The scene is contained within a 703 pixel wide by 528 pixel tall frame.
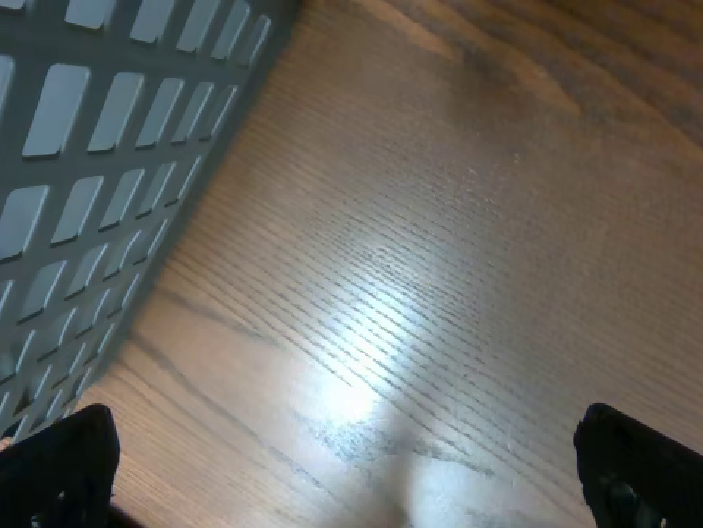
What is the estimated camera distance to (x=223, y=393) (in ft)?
0.994

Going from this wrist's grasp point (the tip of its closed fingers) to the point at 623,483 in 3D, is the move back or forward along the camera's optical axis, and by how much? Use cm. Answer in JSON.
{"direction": "back", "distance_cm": 1.9}

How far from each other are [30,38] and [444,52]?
174 millimetres

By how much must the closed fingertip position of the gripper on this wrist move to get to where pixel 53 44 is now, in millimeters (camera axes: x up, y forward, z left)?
(83, 9, 64)

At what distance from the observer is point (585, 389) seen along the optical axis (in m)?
0.239

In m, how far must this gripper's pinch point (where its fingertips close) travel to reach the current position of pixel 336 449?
0.209

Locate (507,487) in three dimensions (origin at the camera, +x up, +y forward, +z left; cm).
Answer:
(-12.4, 26.3, -8.6)

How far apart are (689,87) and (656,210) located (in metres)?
0.052

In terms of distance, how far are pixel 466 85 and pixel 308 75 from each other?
0.079 m

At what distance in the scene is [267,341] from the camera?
28.5cm

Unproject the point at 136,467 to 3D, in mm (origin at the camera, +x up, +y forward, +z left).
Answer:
(-147, 340, 156)

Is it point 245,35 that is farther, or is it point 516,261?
point 516,261

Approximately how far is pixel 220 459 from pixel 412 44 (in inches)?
10.94

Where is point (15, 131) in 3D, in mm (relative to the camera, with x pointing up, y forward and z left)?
(31, 110, 79)

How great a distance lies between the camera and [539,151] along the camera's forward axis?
0.724ft

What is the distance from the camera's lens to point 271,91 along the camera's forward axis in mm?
249

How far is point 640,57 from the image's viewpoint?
202 mm

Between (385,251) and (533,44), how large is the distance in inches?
4.63

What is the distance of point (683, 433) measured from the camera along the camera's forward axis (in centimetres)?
23.1

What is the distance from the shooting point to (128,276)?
25.1 cm

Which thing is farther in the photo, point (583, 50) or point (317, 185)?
point (317, 185)

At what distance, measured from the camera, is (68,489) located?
8.3cm

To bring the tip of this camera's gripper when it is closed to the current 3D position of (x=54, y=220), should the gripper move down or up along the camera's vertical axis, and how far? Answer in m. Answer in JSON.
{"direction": "up", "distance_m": 0.048}

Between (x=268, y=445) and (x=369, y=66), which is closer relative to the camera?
(x=369, y=66)

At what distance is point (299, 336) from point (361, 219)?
7.9 centimetres

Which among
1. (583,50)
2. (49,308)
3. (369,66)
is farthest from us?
(369,66)

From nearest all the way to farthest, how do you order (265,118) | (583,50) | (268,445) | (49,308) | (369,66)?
(49,308) < (583,50) < (369,66) < (265,118) < (268,445)
